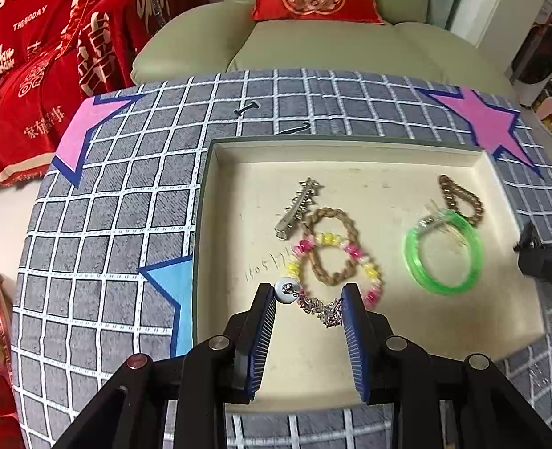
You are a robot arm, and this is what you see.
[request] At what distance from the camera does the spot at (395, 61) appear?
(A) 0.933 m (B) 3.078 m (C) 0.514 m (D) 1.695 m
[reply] (C) 0.514 m
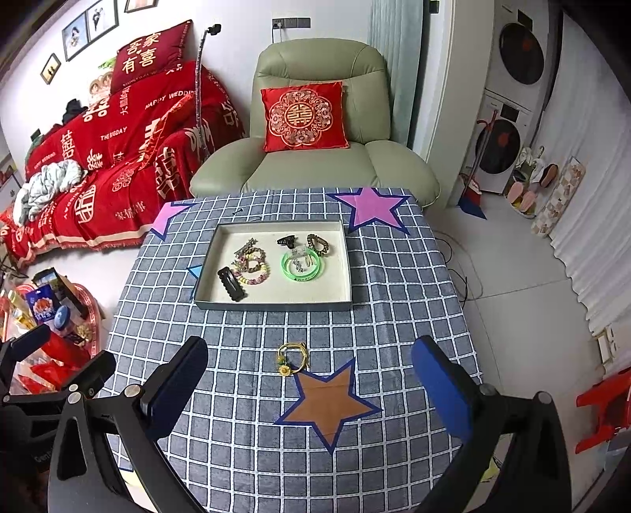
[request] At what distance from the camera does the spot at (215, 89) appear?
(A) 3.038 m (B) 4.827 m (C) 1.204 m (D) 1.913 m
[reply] (C) 1.204 m
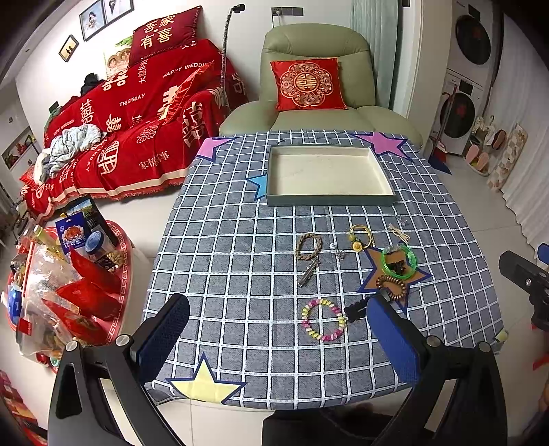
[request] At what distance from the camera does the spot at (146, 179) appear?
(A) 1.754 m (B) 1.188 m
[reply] (B) 1.188 m
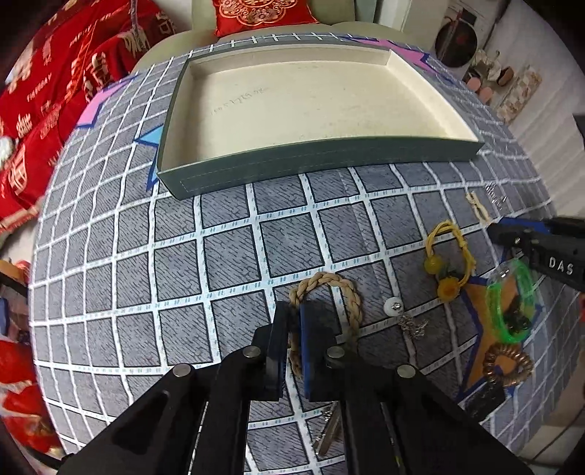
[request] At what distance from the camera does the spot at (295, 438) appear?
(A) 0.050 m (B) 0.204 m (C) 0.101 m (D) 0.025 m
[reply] (C) 0.101 m
